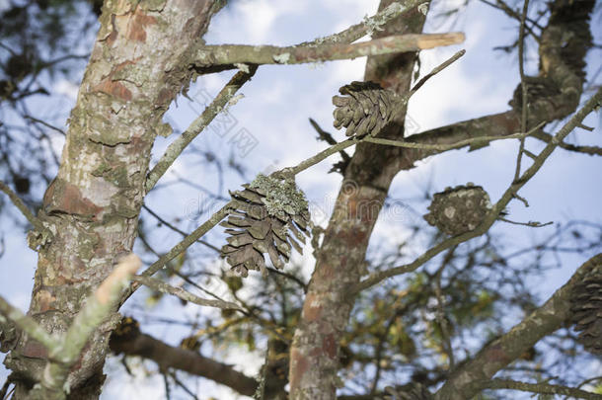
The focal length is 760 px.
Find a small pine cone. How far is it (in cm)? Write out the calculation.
Pixel: (264, 224)
Edges: (236, 272), (291, 182)
Apparent size = √((291 - 236)² + (272 - 182)²) = 105 px
Real size ≈ 7.5 cm
Depth = focal length · real size / apparent size = 760 · 7.5 / 105 = 54.3 cm
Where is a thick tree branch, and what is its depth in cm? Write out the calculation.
Pixel: (320, 50)
Edges: (195, 58), (462, 40)
Apparent size = √((462 - 195)² + (58 - 40)²) = 268 px
Real size ≈ 15.9 cm
Depth = focal length · real size / apparent size = 760 · 15.9 / 268 = 45.1 cm
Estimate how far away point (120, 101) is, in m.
0.494
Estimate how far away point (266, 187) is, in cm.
54.9
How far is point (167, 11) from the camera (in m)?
0.481
